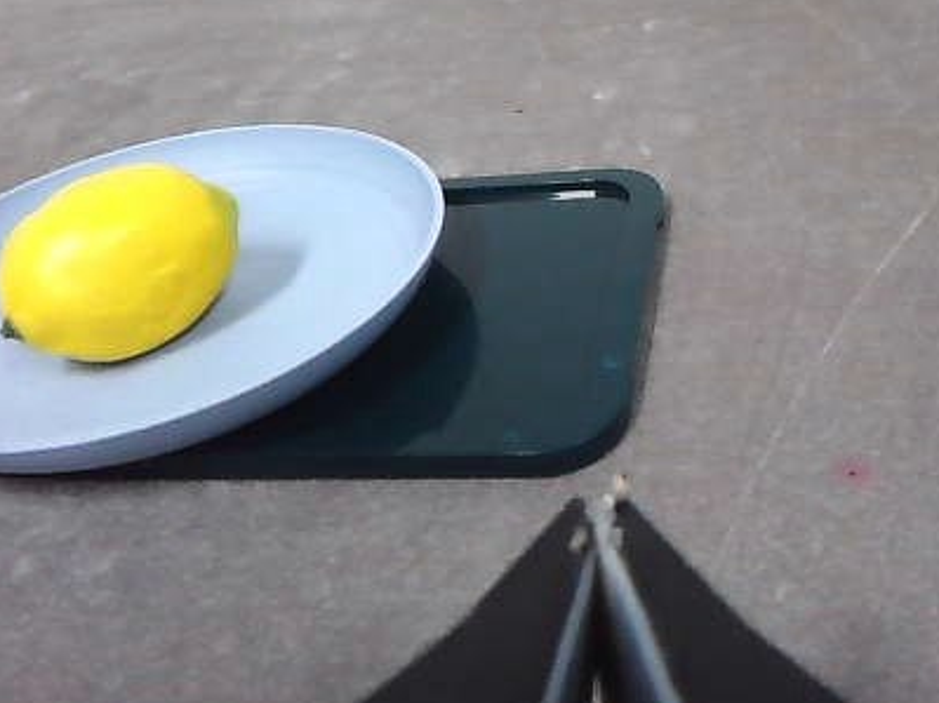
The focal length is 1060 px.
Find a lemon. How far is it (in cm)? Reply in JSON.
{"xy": [121, 259], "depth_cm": 32.8}
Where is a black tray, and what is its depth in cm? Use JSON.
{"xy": [509, 370], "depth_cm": 33.2}
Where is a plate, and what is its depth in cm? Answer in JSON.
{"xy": [340, 208], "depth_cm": 40.8}
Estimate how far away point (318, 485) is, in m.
0.307
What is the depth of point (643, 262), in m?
0.367
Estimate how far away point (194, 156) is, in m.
0.432
